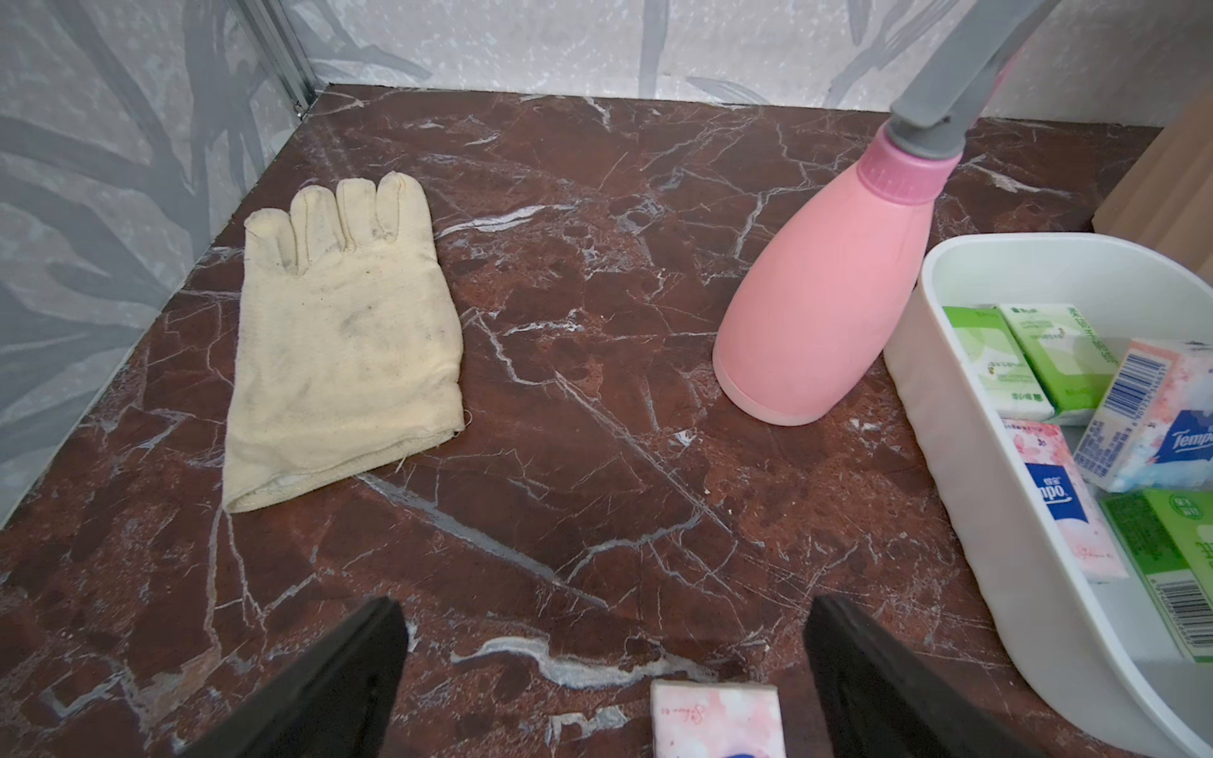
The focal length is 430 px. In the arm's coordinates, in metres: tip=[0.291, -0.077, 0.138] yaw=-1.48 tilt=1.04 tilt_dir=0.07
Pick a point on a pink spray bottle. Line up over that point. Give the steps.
Pink spray bottle: at (823, 293)
Where the gripper would land: (595, 643)
Gap right in the picture ≈ 0.100 m
Gap up in the picture ≈ 0.122 m
Picture right, in the arm's axes = (cos(yaw), sin(yaw)) = (cos(-1.48), sin(-1.48)) = (0.091, -0.996)
Picture up, in the arm's axes = (-sin(yaw), cos(yaw)) = (0.996, 0.091)
Move = gap right × picture right + gap up × picture up = 0.100 × (0.091, -0.996) + 0.122 × (0.996, 0.091) = (0.131, -0.088) m
Target = tip + move = (0.291, -0.077) + (0.131, -0.088) = (0.422, -0.165) m
Length of the move = √(0.131² + (-0.088)²) = 0.158 m
Lined up to begin with (within 0.02 m)? 0.158 ≥ 0.02, so no
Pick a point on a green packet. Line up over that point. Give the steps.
Green packet: at (1071, 359)
Where the gripper would land: (595, 643)
Gap right in the picture ≈ 0.280 m
Gap up in the picture ≈ 0.133 m
Picture right, in the arm's axes = (cos(yaw), sin(yaw)) = (cos(-1.48), sin(-1.48)) = (0.091, -0.996)
Picture up, in the arm's axes = (-sin(yaw), cos(yaw)) = (0.996, 0.091)
Move = gap right × picture right + gap up × picture up = 0.280 × (0.091, -0.996) + 0.133 × (0.996, 0.091) = (0.158, -0.267) m
Target = tip + move = (0.291, -0.077) + (0.158, -0.267) = (0.449, -0.344) m
Length of the move = √(0.158² + (-0.267)²) = 0.310 m
Lined up to begin with (within 0.02 m)? 0.310 ≥ 0.02, so no
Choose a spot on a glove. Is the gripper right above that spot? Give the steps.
Glove: at (347, 398)
Where the gripper would land: (595, 643)
Gap right in the picture ≈ -0.154 m
Gap up in the picture ≈ 0.121 m
Picture right, in the arm's axes = (cos(yaw), sin(yaw)) = (cos(-1.48), sin(-1.48)) = (0.091, -0.996)
Picture up, in the arm's axes = (-sin(yaw), cos(yaw)) = (0.996, 0.091)
Move = gap right × picture right + gap up × picture up = -0.154 × (0.091, -0.996) + 0.121 × (0.996, 0.091) = (0.107, 0.164) m
Target = tip + move = (0.291, -0.077) + (0.107, 0.164) = (0.398, 0.087) m
Length of the move = √(0.107² + 0.164²) = 0.196 m
Lined up (within 0.02 m)? 0.196 ≥ 0.02, so no
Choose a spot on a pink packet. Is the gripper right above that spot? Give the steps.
Pink packet: at (1038, 438)
Where the gripper would land: (595, 643)
Gap right in the picture ≈ 0.236 m
Gap up in the picture ≈ 0.086 m
Picture right, in the arm's axes = (cos(yaw), sin(yaw)) = (cos(-1.48), sin(-1.48)) = (0.091, -0.996)
Picture up, in the arm's axes = (-sin(yaw), cos(yaw)) = (0.996, 0.091)
Move = gap right × picture right + gap up × picture up = 0.236 × (0.091, -0.996) + 0.086 × (0.996, 0.091) = (0.107, -0.227) m
Target = tip + move = (0.291, -0.077) + (0.107, -0.227) = (0.398, -0.304) m
Length of the move = √(0.107² + (-0.227)²) = 0.251 m
Lined up (within 0.02 m)? 0.251 ≥ 0.02, so no
